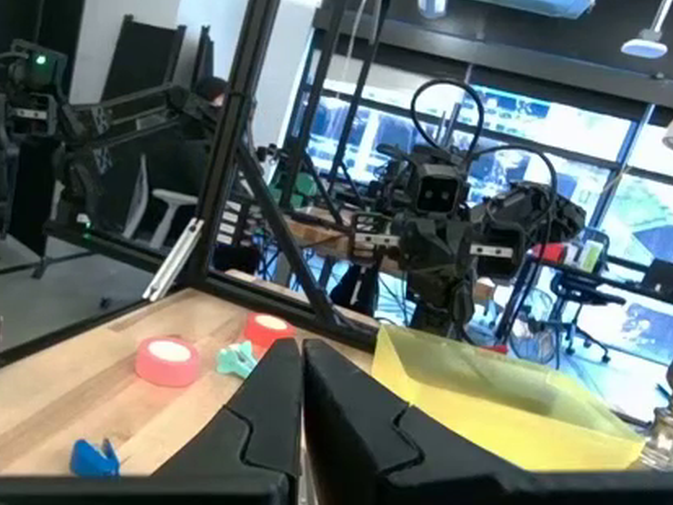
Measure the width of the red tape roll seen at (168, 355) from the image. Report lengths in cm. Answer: 6.2
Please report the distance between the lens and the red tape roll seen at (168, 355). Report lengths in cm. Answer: 52.8
